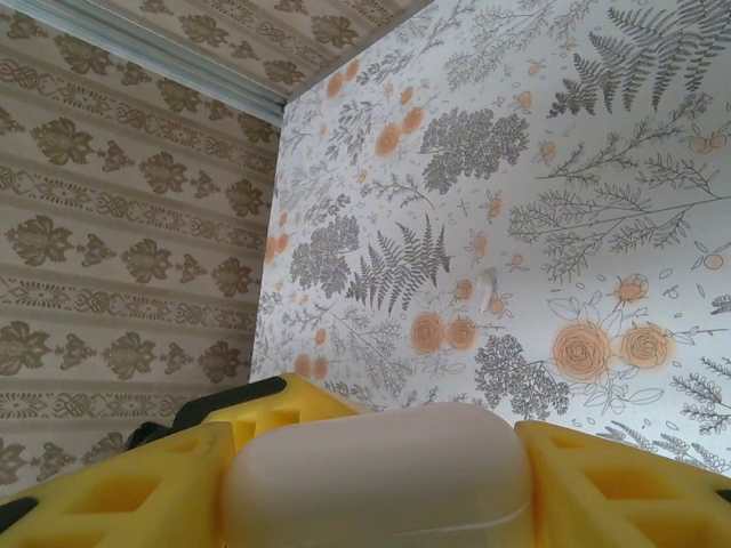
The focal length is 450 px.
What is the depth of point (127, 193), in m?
0.664
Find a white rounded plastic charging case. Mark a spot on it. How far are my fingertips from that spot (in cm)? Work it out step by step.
Where the fingertips would meet: pixel (374, 443), depth ≈ 9.3 cm
White rounded plastic charging case: pixel (376, 474), depth ≈ 7.8 cm
Forward = object depth - fingertip depth = 7.8 - 9.3 = -1.5 cm
Right of the fingertips ≈ 0.0 cm
Down from the fingertips ≈ 0.0 cm
Total distance = √(forward² + right² + down²) = √((-1.5)² + 0.0² + 0.0²) = 1.5 cm
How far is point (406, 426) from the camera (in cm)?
8.4
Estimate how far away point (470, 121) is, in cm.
43.5
